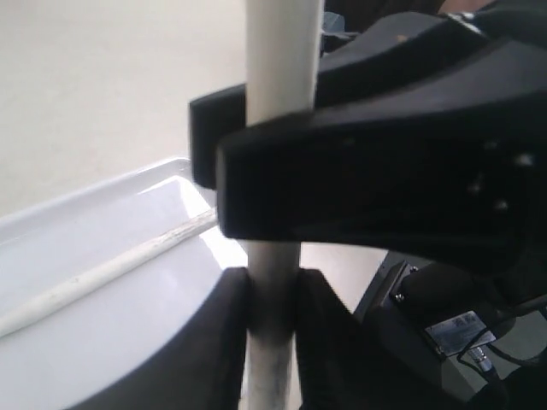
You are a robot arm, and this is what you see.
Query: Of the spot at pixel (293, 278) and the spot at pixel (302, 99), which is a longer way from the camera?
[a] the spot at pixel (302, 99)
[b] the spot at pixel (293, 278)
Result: b
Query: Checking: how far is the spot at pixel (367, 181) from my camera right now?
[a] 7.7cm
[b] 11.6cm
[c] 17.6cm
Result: a
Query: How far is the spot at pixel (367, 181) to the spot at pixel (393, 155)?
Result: 0.7cm
